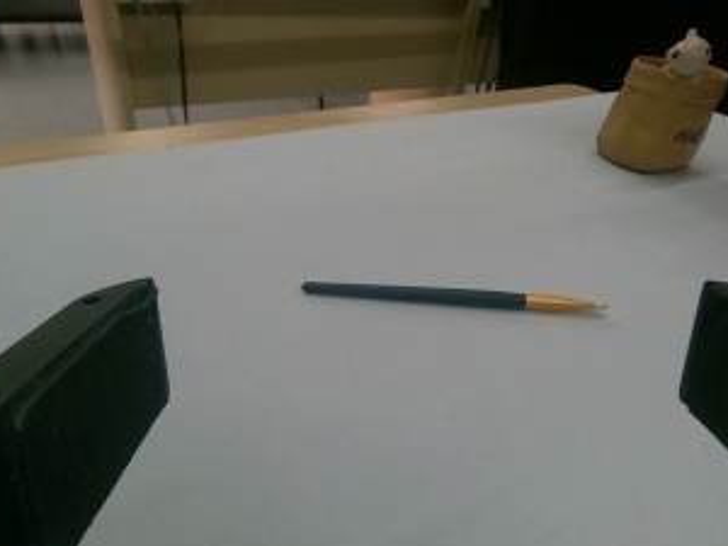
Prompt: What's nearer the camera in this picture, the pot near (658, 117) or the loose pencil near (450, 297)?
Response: The loose pencil

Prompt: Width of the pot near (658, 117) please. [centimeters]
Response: About 7.6 cm

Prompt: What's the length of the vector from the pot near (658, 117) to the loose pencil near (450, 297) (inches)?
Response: About 10.8 in

